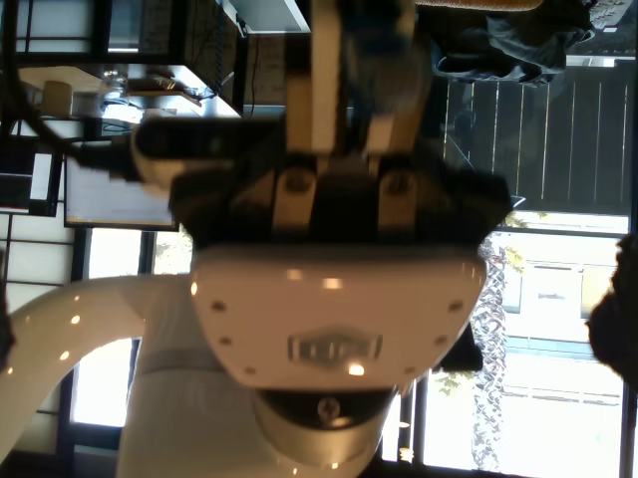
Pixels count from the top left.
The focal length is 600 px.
Q1. How far is the point at (159, 46) from where the picture was taken?
A1. 2.53 m or so.

Q2. What distance is the point at (505, 339) from the camera at?
A2. Roughly 3.58 m from the viewpoint.

Q3. Between the point at (564, 213) and the point at (478, 64), which is further from where the shot was taken?
A3. I'd go with the point at (564, 213).

Q4. The point at (222, 27) and the point at (623, 70): which is further from the camera?
A4. The point at (623, 70) is more distant.

Q5. Estimate the distance between the camera and the point at (67, 59).
A5. 1.76 m.

Q6. What distance is there between the point at (564, 213) and the point at (478, 64)?
A6. I get 1.39 m.

Q7. Quick check: how far is the point at (623, 70) from the point at (159, 46)?
A7. Roughly 2.27 m.

